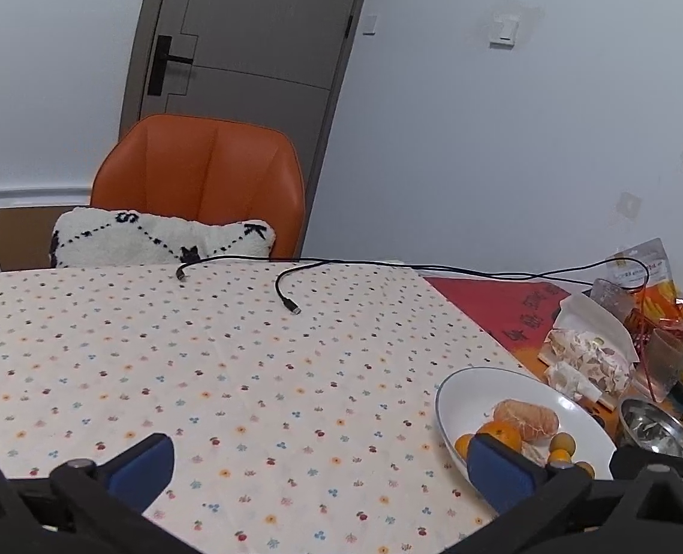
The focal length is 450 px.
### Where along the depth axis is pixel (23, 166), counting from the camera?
1312 mm.

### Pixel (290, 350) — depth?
454 mm.

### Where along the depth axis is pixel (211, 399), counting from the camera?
355 mm.

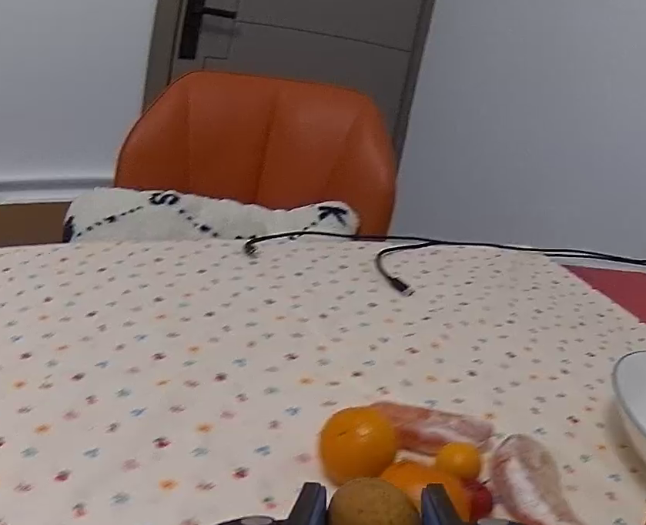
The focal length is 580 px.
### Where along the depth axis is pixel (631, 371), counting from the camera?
359 mm.

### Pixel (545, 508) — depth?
236 mm.

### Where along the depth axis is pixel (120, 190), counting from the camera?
891 mm.

